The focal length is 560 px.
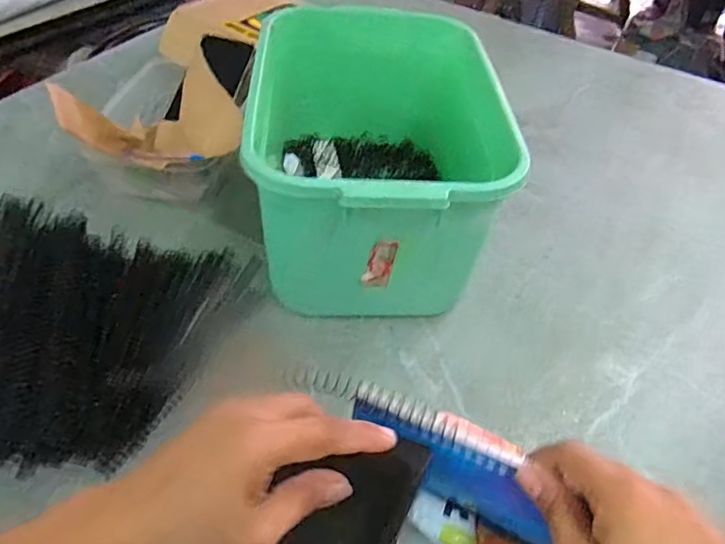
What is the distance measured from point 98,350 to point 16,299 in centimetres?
7.6

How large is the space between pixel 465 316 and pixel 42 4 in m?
1.240

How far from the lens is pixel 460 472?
34.0cm

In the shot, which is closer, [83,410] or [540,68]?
[83,410]

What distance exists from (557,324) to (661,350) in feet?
0.351

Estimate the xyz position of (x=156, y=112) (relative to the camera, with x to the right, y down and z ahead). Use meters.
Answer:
(-0.284, -0.222, 0.766)

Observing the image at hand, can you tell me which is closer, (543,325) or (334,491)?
(334,491)

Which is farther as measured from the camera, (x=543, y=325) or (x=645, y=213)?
(x=645, y=213)

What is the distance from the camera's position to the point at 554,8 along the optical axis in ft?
6.150

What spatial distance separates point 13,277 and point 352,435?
35.5 centimetres

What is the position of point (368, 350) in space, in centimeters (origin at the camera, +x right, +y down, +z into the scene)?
(0.6, 7.4, 54.4)

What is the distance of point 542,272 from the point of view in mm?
628

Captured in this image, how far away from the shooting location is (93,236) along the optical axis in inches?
21.81

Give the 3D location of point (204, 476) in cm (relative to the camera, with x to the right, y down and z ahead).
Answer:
(-6.8, 8.8, 24.8)

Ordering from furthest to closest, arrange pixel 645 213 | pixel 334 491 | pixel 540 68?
pixel 540 68
pixel 645 213
pixel 334 491

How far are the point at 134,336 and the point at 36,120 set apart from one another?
469 mm

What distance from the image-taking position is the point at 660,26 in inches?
83.24

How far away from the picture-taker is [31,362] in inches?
17.64

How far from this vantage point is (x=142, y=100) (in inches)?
29.02

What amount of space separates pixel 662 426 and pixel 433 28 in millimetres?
503

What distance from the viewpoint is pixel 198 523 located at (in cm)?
25.3

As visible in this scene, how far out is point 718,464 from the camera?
0.494 m

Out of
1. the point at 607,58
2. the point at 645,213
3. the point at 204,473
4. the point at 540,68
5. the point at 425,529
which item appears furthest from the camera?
the point at 607,58
